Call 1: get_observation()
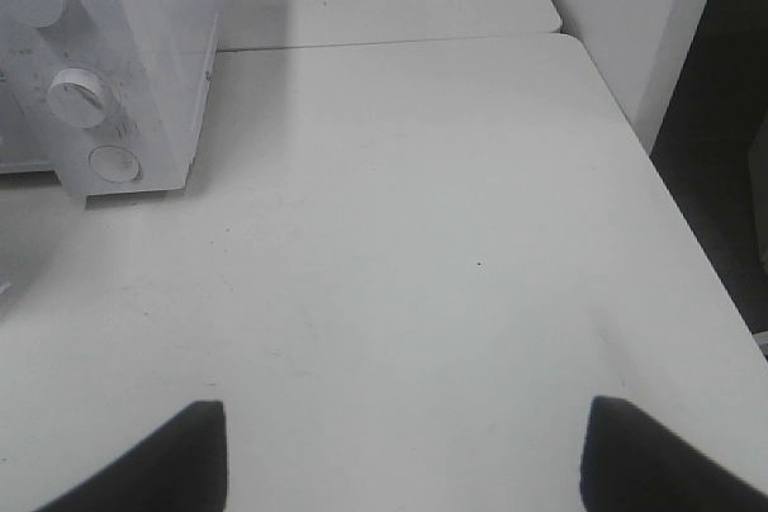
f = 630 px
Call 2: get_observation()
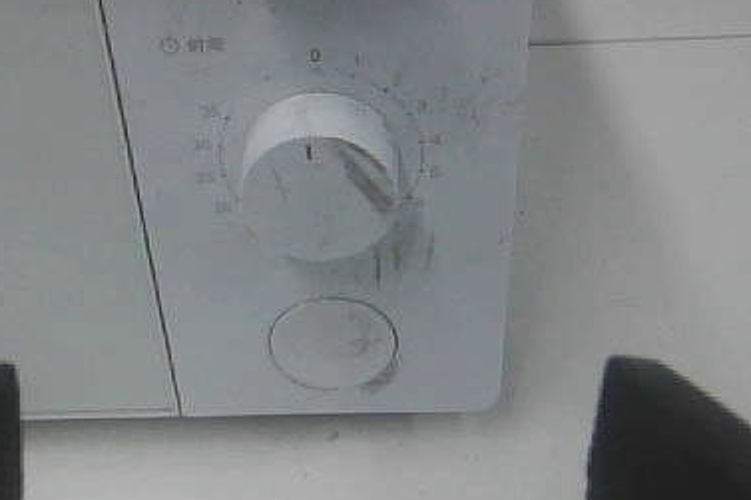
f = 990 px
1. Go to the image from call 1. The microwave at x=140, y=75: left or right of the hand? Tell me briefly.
Confirmed: left.
